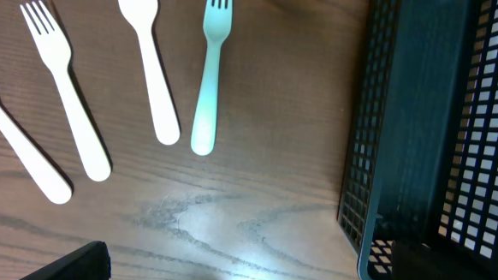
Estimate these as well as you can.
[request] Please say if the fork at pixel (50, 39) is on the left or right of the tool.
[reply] Left.
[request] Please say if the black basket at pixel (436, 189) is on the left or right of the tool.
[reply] Right.
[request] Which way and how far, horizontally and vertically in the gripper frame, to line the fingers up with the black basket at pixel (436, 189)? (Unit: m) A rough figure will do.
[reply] Right 0.19 m and down 0.09 m.
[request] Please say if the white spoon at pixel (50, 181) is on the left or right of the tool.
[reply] Left.
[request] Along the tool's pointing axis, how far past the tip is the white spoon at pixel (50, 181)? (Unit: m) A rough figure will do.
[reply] 0.15 m.
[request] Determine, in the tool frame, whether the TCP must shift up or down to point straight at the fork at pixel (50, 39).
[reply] Up.
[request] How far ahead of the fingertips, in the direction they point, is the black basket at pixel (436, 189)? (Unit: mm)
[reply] 177 mm.
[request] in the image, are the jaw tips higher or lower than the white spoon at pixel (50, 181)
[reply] Lower.
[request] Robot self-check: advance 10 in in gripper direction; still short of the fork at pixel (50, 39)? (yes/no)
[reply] No.
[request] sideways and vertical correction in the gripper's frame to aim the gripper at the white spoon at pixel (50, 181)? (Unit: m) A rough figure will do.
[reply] Left 0.20 m and down 0.06 m.
